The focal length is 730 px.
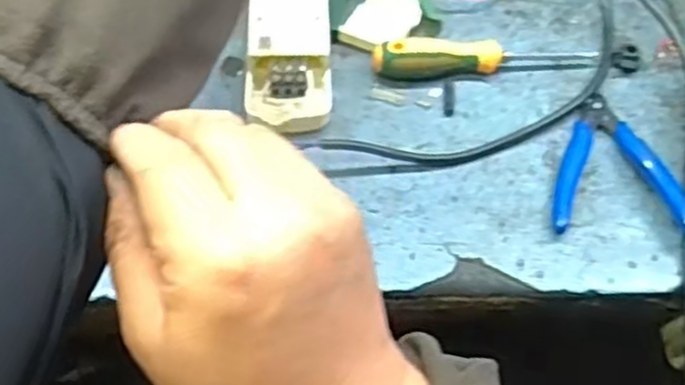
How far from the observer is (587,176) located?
1.676 feet

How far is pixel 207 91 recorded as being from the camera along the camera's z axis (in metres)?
0.538

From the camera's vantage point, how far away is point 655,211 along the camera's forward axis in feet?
1.623

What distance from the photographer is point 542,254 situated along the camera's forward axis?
1.564ft

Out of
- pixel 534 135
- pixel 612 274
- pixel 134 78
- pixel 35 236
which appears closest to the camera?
pixel 35 236

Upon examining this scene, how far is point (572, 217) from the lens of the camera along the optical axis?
489mm

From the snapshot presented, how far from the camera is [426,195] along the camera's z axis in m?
0.496

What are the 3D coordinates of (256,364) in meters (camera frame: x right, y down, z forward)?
(-0.027, 0.052, 0.226)

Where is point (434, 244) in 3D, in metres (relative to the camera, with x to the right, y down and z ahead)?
(0.055, 0.032, 0.472)

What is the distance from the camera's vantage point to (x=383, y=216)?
482mm

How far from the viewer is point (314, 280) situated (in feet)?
0.756

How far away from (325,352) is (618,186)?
32.8 cm

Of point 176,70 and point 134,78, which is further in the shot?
point 176,70

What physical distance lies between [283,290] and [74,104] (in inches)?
4.06

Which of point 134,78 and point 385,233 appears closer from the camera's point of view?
point 134,78

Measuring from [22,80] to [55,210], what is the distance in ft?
0.161

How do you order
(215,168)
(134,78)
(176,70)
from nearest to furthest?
1. (215,168)
2. (134,78)
3. (176,70)

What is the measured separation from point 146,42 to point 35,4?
4.4 cm

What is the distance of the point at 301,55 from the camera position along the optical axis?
0.522 metres

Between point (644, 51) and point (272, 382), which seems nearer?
point (272, 382)

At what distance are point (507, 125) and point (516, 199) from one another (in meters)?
0.063

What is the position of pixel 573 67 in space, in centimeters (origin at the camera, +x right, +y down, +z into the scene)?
(16.7, -9.4, 56.3)

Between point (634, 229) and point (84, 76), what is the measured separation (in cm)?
36.5
